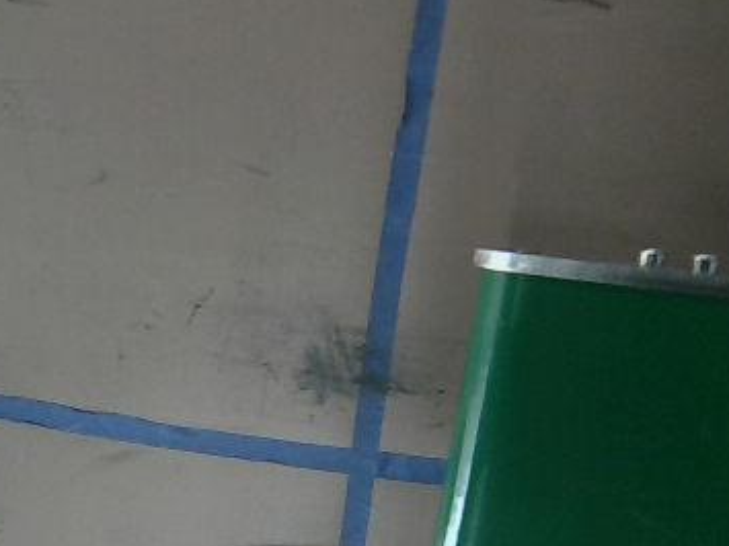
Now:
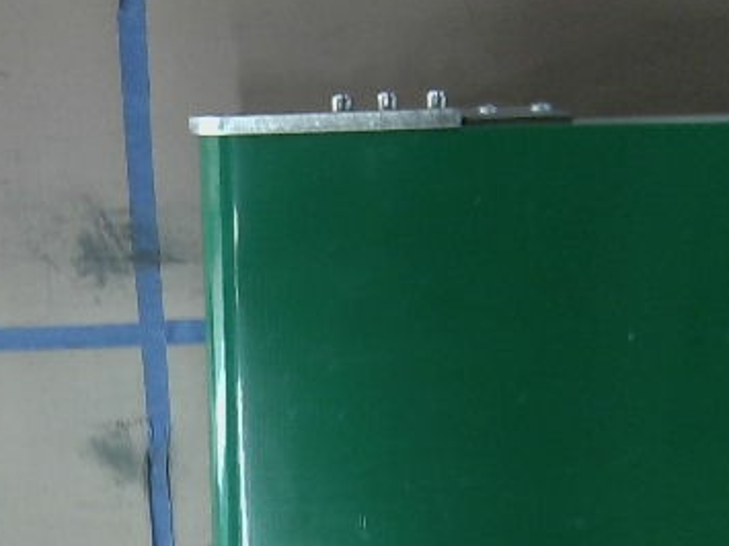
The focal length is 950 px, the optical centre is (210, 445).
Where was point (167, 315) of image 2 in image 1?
[383, 445]
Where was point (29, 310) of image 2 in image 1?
[237, 417]
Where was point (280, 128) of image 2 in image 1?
[578, 274]
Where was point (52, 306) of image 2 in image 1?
[262, 417]
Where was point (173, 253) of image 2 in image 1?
[403, 382]
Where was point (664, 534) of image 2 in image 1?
out of view
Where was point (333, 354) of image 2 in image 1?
[593, 526]
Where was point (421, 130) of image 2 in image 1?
out of view
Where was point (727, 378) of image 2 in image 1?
out of view
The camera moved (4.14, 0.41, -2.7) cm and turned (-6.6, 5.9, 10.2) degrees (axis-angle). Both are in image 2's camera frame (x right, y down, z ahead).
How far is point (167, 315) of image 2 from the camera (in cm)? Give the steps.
In image 1: (383, 445)
Lens distortion: small
Corrected for the turn = (383, 445) rotated by (6.6, -5.9, -10.2) degrees = (272, 314)
Disparity in x = 272 − 167 = 105 px
Pixels from centre = 272 − 210 = 62 px
Depth = (focal length × move right − pixels from centre × move ahead) ÷ disparity = (950 × 4.14 − 62 × (-2.7)) ÷ 105 = (3933 − (-167.4)) ÷ 105 = 4100.4 ÷ 105 = 39.1 cm
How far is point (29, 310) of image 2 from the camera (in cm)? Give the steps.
In image 1: (237, 417)
Lens distortion: small
Corrected for the turn = (237, 417) rotated by (6.6, -5.9, -10.2) degrees = (124, 311)
Disparity in x = 124 − 29 = 95 px
Pixels from centre = 124 − 210 = -86 px
Depth = (focal length × move right − pixels from centre × move ahead) ÷ disparity = (950 × 4.14 − (-86) × (-2.7)) ÷ 95 = (3933 − 232.2) ÷ 95 = 3700.8 ÷ 95 = 39.0 cm
